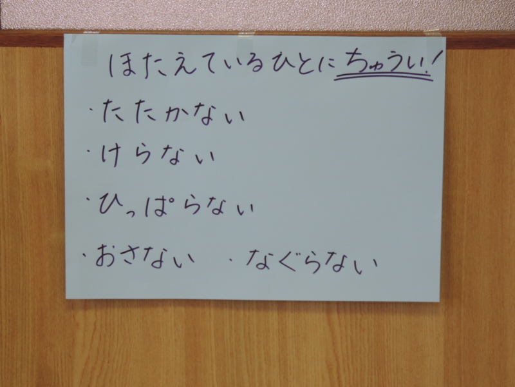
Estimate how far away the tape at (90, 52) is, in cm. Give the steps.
Opposite edges: (90, 34), (88, 66)
Real size ~ 3.1 cm
Size in pixels = sqrt((90 - 88)**2 + (66 - 34)**2) = 32 px
Focal length ~ 2010 px
Distance from the camera = focal length * real size / size in pixels = 2010 * 3.1 / 32 = 194.7 cm
